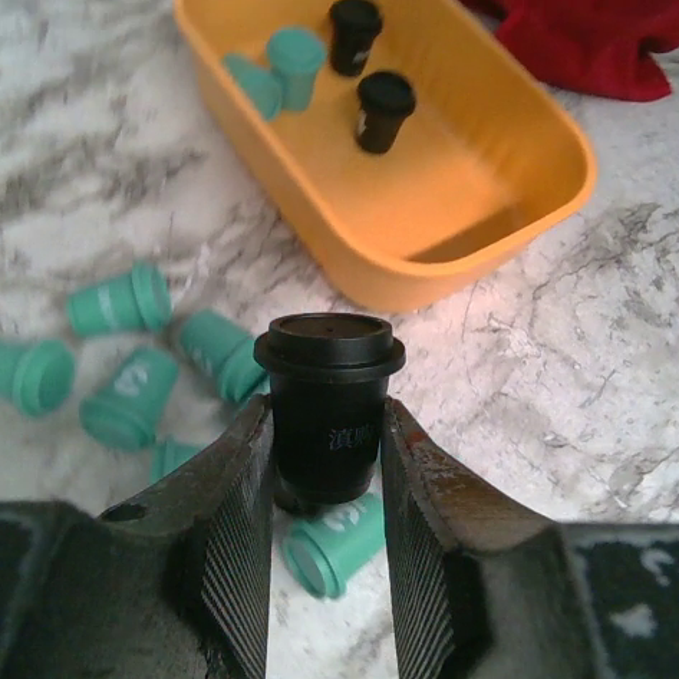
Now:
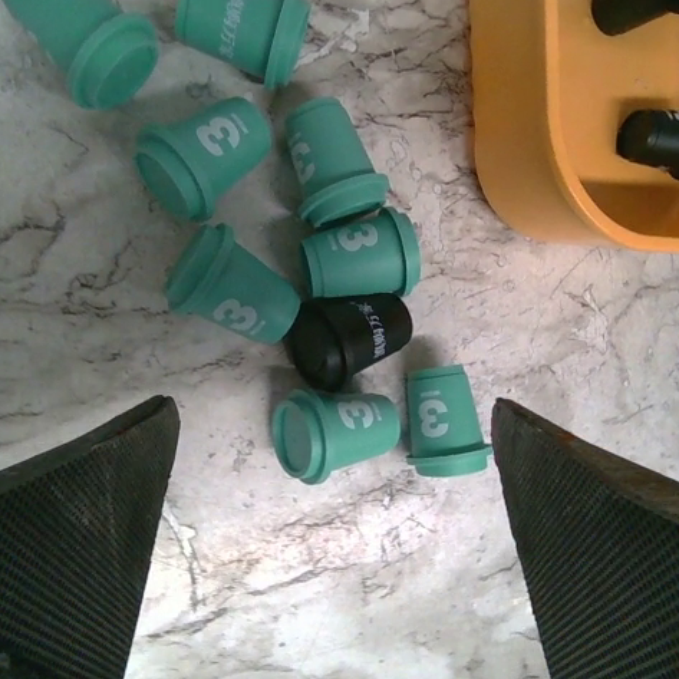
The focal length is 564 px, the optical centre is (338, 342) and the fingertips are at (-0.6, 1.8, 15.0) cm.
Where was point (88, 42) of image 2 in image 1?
[16, 375]
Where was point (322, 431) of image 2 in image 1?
[319, 548]
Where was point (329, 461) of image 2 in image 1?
[338, 573]
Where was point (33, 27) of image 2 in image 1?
out of view
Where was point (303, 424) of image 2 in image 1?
[303, 549]
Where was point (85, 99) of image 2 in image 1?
[32, 411]
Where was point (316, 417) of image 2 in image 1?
[309, 538]
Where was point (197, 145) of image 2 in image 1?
[119, 396]
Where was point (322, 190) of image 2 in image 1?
[221, 372]
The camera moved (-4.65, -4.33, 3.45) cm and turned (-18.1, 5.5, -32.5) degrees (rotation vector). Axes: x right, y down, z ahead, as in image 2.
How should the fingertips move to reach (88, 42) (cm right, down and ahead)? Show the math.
In image 1: (16, 375)
Lens distortion: small
Corrected for the turn = (16, 375) rotated by (18.1, -5.5, 32.5) degrees = (2, -28)
Parallax in x = 2 - 88 = -86 px
Pixels from centre = 2 - 338 = -336 px
Depth = (focal length × move right - pixels from centre × move ahead) / parallax = (564 × (-4.65) - (-336) × 3.45) / (-86) = (-2622.6 - (-1159.2)) / (-86) = -1463.4 / (-86) = 17.0 cm
Right of the camera ≈ -7.6 cm
Down from the camera ≈ -9.2 cm
From the fingertips = (right, down, depth) - fingertips = (-7.6, -9.2, 17.0) - (-0.6, 1.8, 15.0) = (-7.0, -11.0, 2.0) cm
If I closed now, would that point be between the fingertips? no
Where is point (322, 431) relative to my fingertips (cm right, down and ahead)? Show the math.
In image 1: (319, 548)
Lens distortion: small
Corrected for the turn = (319, 548) rotated by (18.1, -5.5, 32.5) degrees = (214, 317)
Parallax in y = 317 - 431 = -114 px
Pixels from centre = 317 - 342 = -25 px
Depth = (focal length × move down - pixels from centre × move ahead) / parallax = (564 × (-4.33) - (-25) × 3.45) / (-114) = (-2442.12 - (-86.25)) / (-114) = -2355.87 / (-114) = 20.7 cm
Right of the camera = (x - centre x) × depth / focal length = (322 - 338) × 20.7 / 564 = -0.6 cm
Down from the camera = (y - centre y) × depth / focal length = (431 - 342) × 20.7 / 564 = 3.3 cm
From the fingertips = (right, down, depth) - fingertips = (-0.6, 3.3, 20.7) - (-0.6, 1.8, 15.0) = (0.0, 1.5, 5.7) cm
If I closed now, would that point be between the fingertips? no
